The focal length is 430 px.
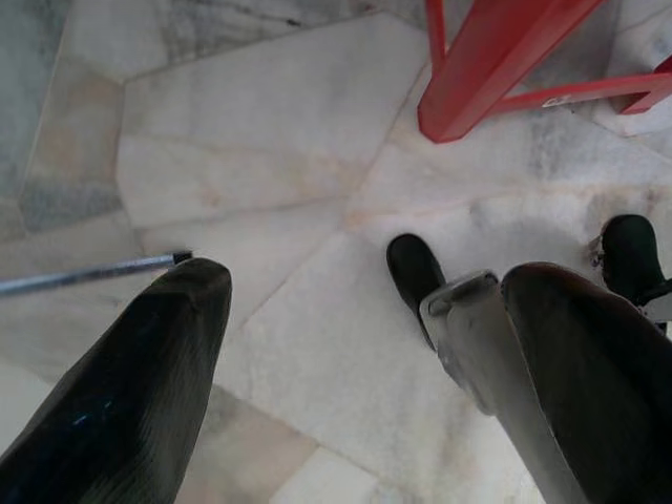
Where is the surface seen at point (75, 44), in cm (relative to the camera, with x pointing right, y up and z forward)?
(-41.2, 32.0, 66.3)

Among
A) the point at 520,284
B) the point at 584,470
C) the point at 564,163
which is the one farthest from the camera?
the point at 564,163

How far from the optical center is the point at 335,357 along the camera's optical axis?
658mm

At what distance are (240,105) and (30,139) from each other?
0.34 meters

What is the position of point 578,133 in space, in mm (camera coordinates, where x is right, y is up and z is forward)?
(342, 169, 620)

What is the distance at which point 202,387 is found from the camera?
0.269 ft

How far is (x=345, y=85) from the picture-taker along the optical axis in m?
0.64

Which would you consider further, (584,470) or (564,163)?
(564,163)

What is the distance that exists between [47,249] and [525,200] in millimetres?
740

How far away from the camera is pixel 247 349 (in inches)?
26.18

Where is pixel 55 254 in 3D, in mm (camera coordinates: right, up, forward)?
(-453, -6, 678)

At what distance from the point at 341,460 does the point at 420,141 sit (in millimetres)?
501

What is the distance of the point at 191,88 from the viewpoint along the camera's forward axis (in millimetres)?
654

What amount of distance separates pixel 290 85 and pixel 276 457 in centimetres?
57.2

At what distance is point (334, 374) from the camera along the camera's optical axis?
65.9 centimetres

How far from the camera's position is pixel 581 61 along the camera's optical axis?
2.013 ft

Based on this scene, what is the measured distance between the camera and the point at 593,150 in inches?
24.42

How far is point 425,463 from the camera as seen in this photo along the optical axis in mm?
657

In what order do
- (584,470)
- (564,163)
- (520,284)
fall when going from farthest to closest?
1. (564,163)
2. (520,284)
3. (584,470)

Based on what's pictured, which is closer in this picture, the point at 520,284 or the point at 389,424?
the point at 520,284

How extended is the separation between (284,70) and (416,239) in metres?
0.32

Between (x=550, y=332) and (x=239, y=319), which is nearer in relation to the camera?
(x=550, y=332)

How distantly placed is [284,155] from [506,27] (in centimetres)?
38.0
